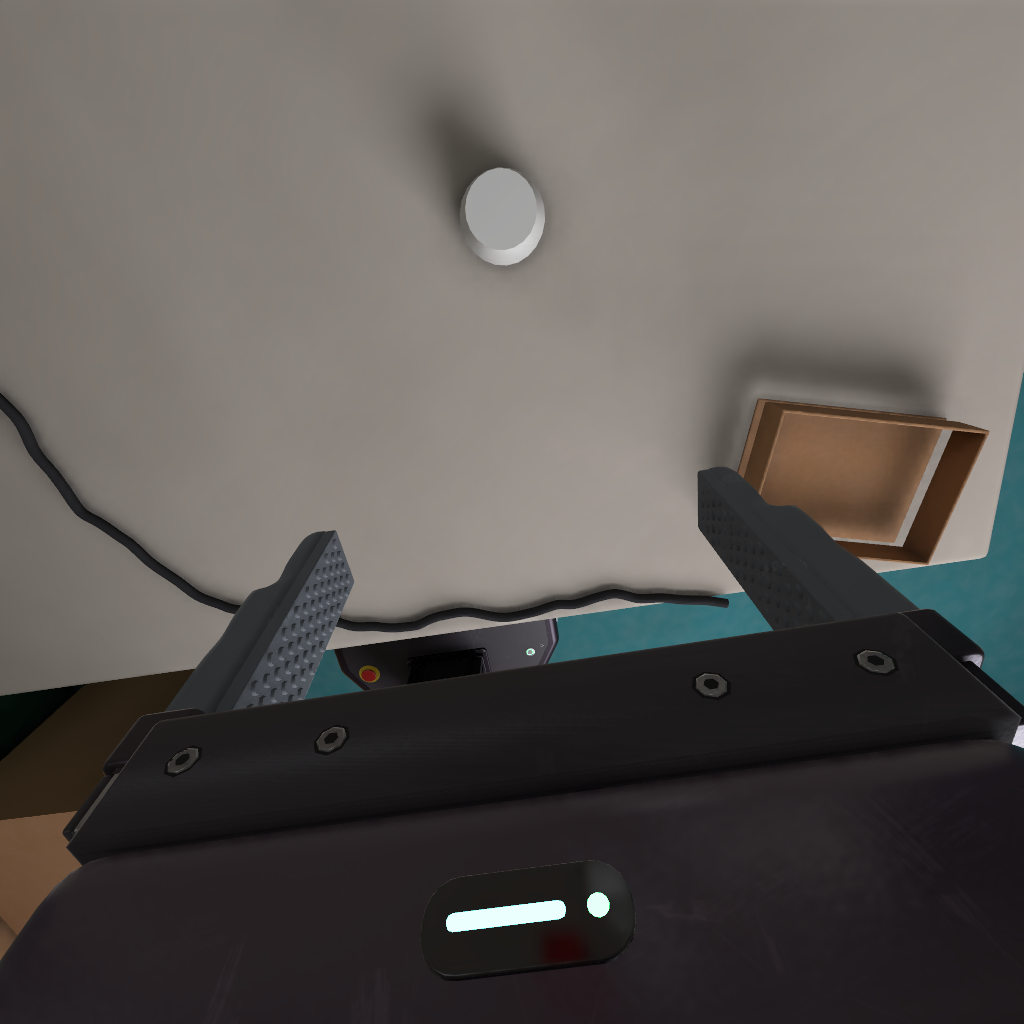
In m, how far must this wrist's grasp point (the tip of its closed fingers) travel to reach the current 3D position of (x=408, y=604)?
0.437

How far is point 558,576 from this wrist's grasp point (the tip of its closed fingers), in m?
0.403

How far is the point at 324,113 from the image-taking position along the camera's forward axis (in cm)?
40.4

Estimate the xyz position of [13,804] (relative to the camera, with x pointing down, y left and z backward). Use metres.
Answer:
(0.624, 1.063, -1.120)

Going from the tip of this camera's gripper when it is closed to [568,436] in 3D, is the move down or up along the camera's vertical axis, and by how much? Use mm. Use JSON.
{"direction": "up", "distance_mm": 77}

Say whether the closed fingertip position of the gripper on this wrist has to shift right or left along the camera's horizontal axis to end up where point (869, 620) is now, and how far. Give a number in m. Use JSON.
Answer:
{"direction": "right", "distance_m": 0.048}

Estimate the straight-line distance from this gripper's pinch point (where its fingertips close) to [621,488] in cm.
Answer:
37.3

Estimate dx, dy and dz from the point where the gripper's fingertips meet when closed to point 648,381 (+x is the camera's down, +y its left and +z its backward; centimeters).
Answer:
(-12.4, -12.3, -31.7)

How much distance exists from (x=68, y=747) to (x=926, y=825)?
1726mm

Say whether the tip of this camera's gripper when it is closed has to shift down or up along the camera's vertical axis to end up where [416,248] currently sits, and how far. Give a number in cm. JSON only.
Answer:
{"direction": "up", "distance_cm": 22.6}

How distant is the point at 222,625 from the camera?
0.586 meters

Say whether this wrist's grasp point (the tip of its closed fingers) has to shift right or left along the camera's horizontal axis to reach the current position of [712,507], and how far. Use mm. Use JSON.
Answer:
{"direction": "right", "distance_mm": 54}

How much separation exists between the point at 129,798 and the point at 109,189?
1.775ft

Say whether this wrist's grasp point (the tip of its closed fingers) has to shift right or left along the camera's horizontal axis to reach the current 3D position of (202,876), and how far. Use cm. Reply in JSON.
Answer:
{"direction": "left", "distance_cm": 3.5}

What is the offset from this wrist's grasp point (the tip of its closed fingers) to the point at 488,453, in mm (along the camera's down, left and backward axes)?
(-62, 25, -344)

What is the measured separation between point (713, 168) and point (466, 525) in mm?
373

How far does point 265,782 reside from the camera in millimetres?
66

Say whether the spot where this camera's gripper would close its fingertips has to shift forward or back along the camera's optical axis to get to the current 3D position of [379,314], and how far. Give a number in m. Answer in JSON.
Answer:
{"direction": "forward", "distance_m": 0.296}

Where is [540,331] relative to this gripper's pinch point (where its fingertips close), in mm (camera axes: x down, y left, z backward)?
(-165, -23, -301)

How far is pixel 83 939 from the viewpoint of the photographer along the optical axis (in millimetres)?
52
